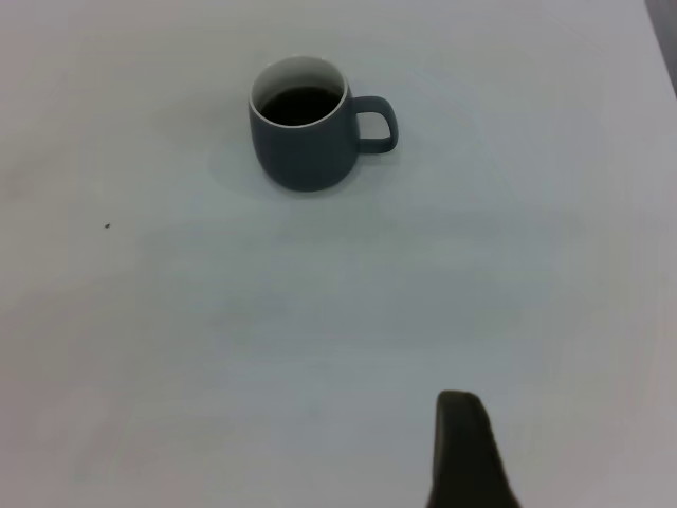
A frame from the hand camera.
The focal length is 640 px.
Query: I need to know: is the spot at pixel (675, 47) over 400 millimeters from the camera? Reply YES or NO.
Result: YES
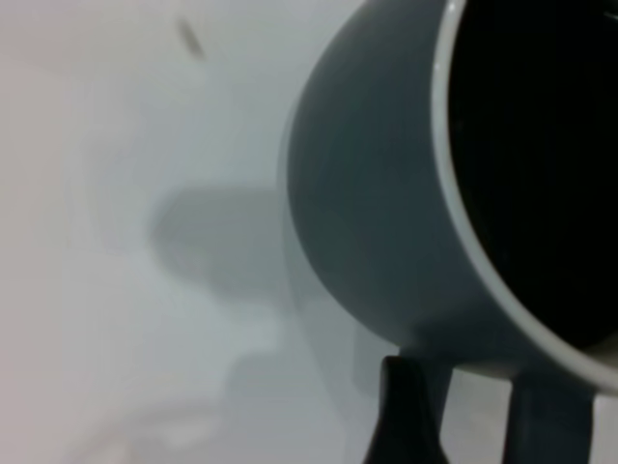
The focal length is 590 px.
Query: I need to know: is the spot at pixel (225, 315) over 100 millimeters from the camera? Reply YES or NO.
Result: YES
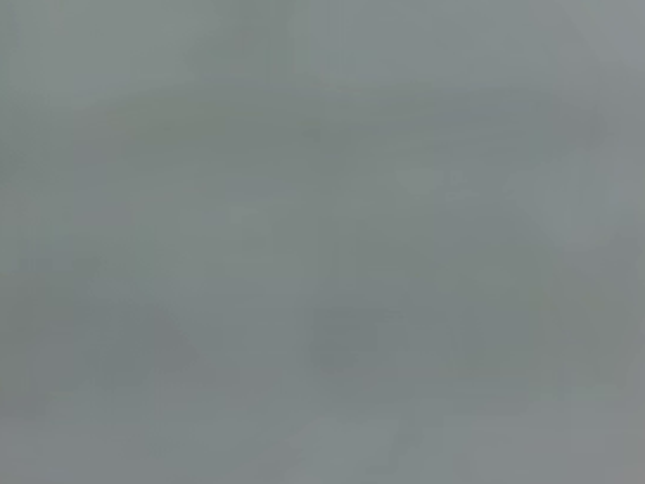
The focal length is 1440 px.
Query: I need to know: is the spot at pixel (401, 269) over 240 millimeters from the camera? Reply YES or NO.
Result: YES
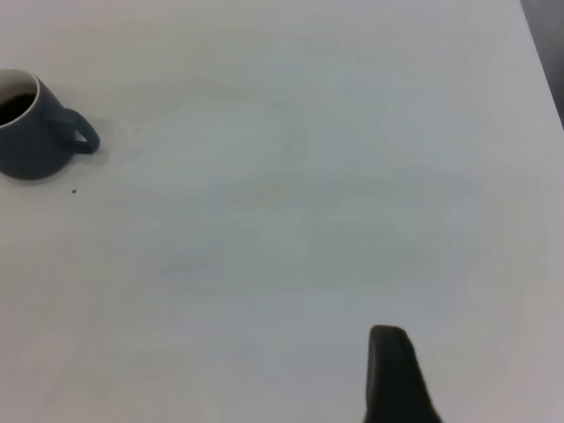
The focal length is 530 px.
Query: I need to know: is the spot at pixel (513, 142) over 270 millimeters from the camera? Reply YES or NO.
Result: YES
